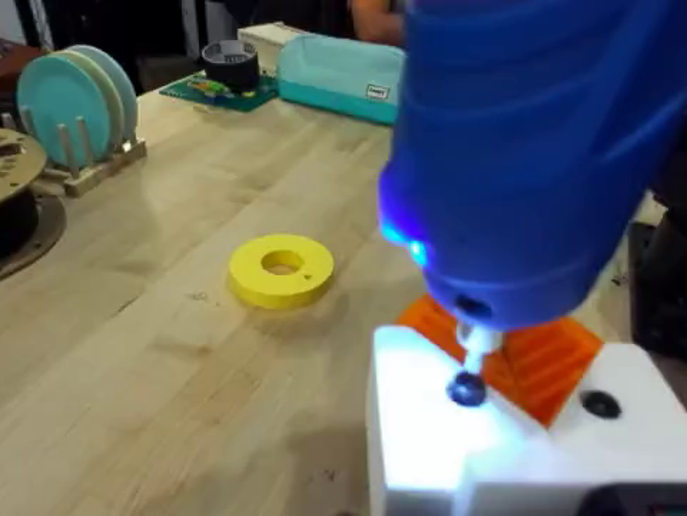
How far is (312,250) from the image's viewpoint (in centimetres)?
47.0

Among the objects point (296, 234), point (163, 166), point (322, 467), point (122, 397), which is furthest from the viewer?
point (163, 166)

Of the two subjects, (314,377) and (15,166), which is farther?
(15,166)

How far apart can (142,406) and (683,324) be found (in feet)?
1.351

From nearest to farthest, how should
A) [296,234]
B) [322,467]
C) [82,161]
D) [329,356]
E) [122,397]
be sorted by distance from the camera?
1. [322,467]
2. [122,397]
3. [329,356]
4. [296,234]
5. [82,161]

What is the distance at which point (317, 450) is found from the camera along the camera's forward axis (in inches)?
12.66

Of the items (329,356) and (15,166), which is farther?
(15,166)

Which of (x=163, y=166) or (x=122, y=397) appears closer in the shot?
(x=122, y=397)

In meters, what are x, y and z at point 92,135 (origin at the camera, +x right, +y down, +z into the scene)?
(-0.271, -0.132, 0.567)

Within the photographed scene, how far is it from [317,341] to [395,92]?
468 mm

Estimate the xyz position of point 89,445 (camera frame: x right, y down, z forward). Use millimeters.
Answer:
(-154, 114, 318)

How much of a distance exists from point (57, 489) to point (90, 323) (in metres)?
0.139

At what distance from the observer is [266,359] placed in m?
0.382

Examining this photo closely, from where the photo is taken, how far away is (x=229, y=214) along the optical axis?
543mm

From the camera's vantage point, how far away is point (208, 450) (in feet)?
1.044

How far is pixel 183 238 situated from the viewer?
0.502 meters

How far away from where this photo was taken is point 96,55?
1.879ft

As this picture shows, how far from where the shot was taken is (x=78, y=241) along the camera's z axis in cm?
49.1

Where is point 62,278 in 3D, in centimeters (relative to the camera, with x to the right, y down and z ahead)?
(-23.9, 1.8, 44.5)

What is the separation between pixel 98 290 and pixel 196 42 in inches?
93.98

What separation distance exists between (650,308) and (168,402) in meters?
0.386

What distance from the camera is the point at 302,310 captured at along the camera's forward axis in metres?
0.427

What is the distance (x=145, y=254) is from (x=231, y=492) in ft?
0.841
